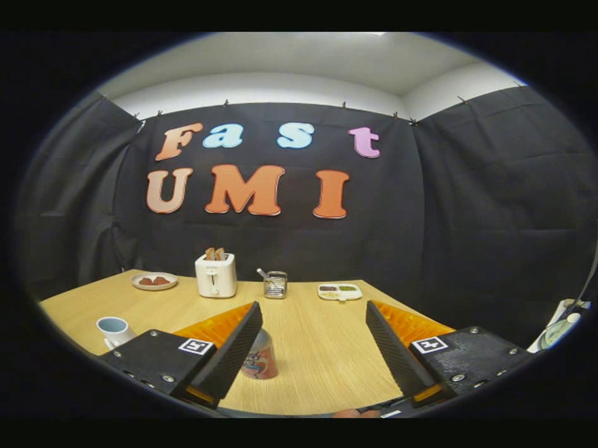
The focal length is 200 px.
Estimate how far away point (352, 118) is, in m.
1.045
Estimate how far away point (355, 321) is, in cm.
52.7
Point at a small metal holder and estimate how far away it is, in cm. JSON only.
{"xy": [275, 285], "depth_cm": 71.9}
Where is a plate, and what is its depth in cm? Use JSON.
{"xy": [153, 281], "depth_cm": 66.5}
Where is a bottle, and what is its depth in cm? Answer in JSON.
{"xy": [260, 359], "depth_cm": 24.0}
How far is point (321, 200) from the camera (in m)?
0.986
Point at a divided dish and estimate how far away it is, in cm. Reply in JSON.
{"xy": [340, 291], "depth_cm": 75.8}
